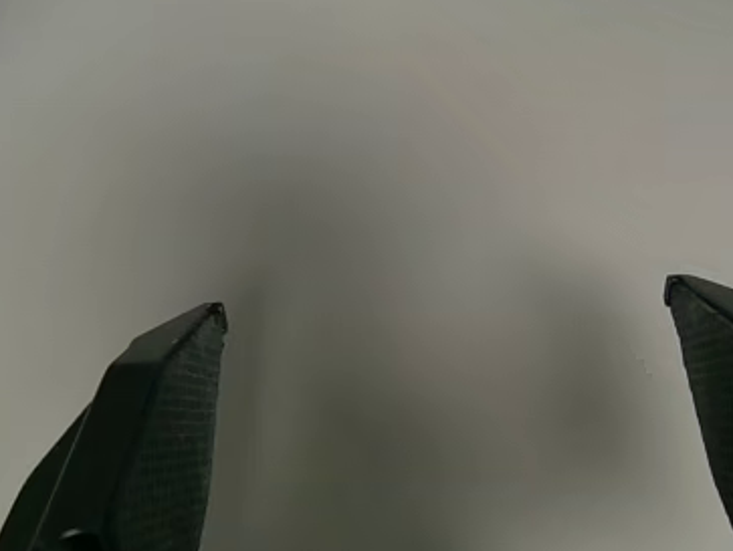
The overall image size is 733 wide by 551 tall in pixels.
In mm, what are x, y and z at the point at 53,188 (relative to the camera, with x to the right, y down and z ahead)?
(-78, -22, 200)

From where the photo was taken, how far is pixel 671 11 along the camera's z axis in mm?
181

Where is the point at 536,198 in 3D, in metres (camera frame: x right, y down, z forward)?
(0.037, -0.016, 0.171)

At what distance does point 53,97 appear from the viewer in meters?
0.210

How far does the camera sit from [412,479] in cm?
15.5

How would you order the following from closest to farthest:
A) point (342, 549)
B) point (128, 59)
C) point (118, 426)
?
point (118, 426)
point (342, 549)
point (128, 59)

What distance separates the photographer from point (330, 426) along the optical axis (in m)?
0.162

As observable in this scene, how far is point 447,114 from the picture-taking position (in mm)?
183

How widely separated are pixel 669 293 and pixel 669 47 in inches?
2.93

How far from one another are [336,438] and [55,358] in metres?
0.069

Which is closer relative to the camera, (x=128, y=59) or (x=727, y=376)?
(x=727, y=376)

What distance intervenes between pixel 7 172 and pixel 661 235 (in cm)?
15.9

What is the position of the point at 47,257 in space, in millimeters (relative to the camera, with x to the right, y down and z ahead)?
(-76, -4, 192)

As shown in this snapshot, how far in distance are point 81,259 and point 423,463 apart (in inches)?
3.74

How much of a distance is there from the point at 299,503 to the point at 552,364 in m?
0.057

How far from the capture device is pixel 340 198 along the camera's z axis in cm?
18.1

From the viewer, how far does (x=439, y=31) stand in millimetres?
192

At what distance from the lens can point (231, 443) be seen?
165mm

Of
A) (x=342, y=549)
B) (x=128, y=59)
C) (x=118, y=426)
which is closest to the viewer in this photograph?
(x=118, y=426)

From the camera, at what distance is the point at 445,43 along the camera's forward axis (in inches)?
7.50

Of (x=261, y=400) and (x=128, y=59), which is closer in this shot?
(x=261, y=400)

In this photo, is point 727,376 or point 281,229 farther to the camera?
point 281,229

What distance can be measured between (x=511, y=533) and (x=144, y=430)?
0.269 ft
